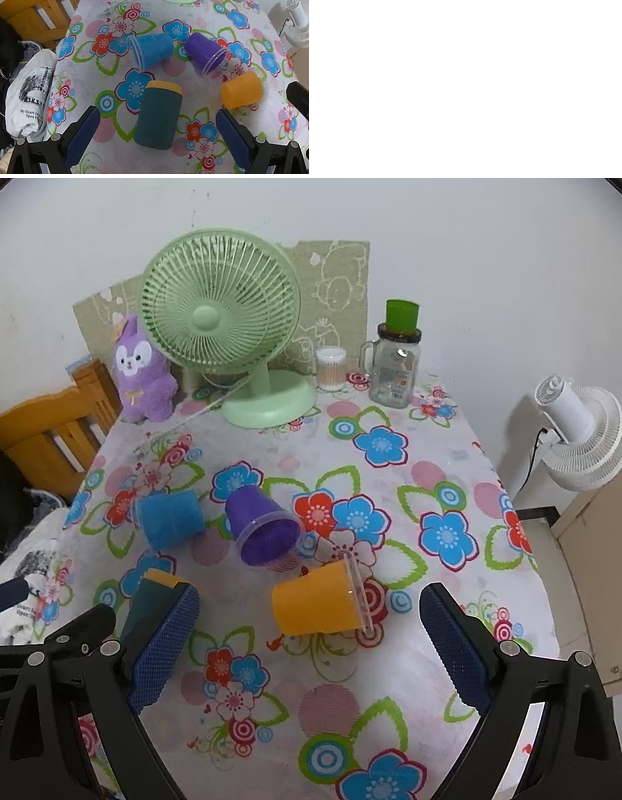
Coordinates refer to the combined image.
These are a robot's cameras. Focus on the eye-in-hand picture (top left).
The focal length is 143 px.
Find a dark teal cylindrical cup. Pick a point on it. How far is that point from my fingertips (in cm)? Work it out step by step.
Where the fingertips would meet: pixel (156, 103), depth ≈ 13.1 cm
Dark teal cylindrical cup: pixel (159, 115), depth ≈ 21.0 cm
Ahead = object depth - fingertip depth = 21.0 - 13.1 = 7.9 cm
Right of the fingertips ≈ 0.3 cm
Down from the fingertips ≈ 4.0 cm
Distance = sqrt(ahead^2 + right^2 + down^2) = sqrt(7.9^2 + 0.3^2 + 4.0^2) = 8.9 cm
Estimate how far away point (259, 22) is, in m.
0.393
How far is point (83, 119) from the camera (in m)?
0.086
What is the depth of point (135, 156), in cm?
22.3
